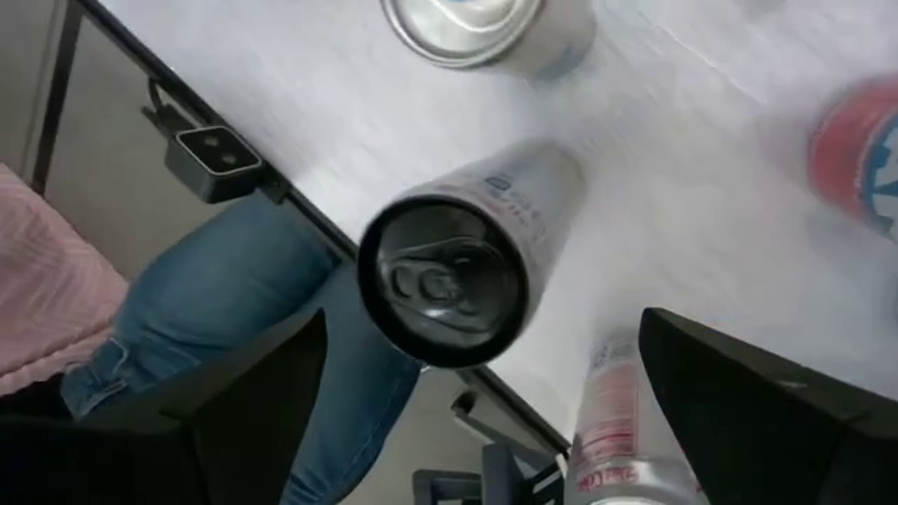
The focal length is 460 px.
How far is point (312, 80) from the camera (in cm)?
30.5
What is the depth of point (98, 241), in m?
1.72
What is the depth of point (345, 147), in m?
0.31
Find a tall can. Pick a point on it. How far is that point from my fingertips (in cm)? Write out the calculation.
Where the fingertips would meet: at (492, 329), depth ≈ 10.9 cm
Tall can: at (463, 243), depth ≈ 12.7 cm
Forward = object depth − fingertip depth = 12.7 − 10.9 = 1.8 cm
Right of the fingertips ≈ -0.6 cm
Down from the fingertips ≈ -2.1 cm
Total distance = √(forward² + right² + down²) = √(1.8² + (-0.6)² + (-2.1)²) = 2.8 cm
